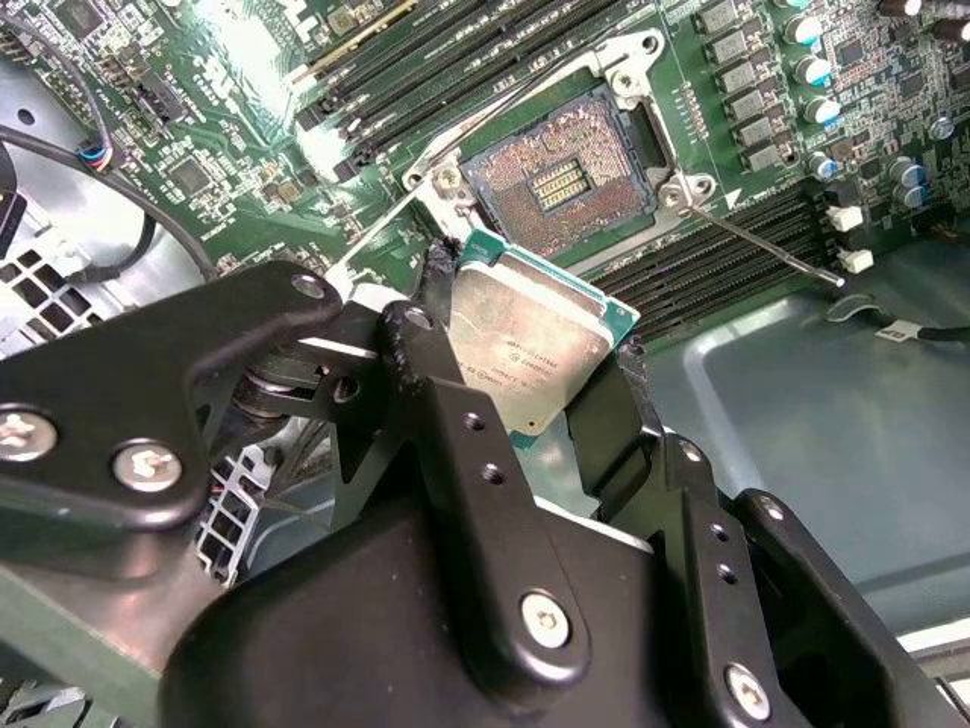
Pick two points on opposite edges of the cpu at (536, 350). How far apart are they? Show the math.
Actual span ≈ 3.9 cm
Endpoints: (452, 303), (587, 378)
Span in pixels = √((587 − 452)² + (378 − 303)²) = 154 px
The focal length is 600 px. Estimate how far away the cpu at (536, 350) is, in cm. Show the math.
Depth = focal length × actual span ÷ span in pixels = 600 × 3.9 ÷ 154 = 15.2 cm
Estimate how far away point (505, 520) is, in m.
0.074
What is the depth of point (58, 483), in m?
0.055
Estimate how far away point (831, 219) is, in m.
0.221
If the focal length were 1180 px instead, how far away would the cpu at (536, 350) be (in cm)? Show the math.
Depth = focal length × actual span ÷ span in pixels = 1180 × 3.9 ÷ 154 = 29.9 cm
